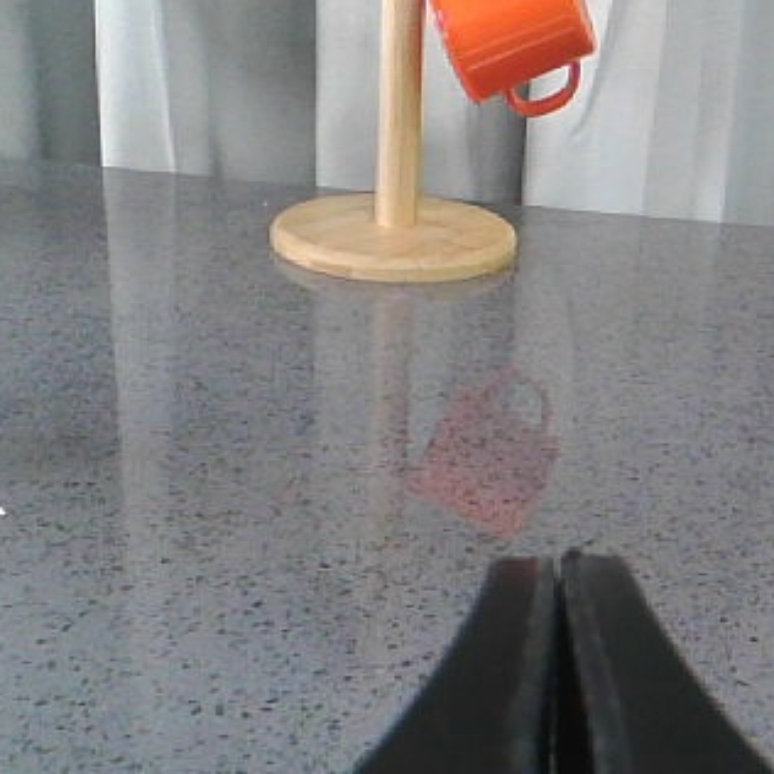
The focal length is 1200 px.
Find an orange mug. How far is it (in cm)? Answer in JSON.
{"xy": [508, 15], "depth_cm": 57.9}
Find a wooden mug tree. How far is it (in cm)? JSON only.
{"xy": [395, 236], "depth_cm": 63.5}
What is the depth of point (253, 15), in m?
0.766
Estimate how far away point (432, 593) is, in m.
0.350
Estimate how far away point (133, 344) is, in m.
0.501
